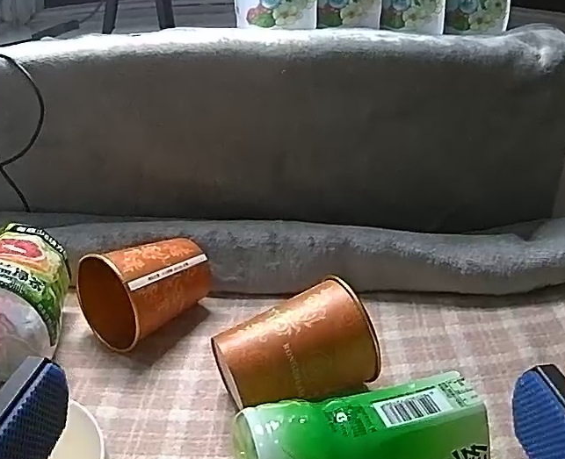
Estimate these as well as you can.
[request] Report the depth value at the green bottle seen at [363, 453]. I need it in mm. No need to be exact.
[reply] approximately 215mm
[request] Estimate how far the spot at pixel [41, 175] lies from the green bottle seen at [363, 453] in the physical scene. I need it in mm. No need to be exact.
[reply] approximately 354mm
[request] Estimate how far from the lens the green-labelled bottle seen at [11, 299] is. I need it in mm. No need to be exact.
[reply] approximately 296mm
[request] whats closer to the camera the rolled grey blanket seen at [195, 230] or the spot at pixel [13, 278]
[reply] the spot at pixel [13, 278]
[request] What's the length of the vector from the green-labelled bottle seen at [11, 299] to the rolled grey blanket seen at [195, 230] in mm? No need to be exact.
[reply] approximately 161mm
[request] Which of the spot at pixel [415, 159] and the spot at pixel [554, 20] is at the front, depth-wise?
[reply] the spot at pixel [415, 159]
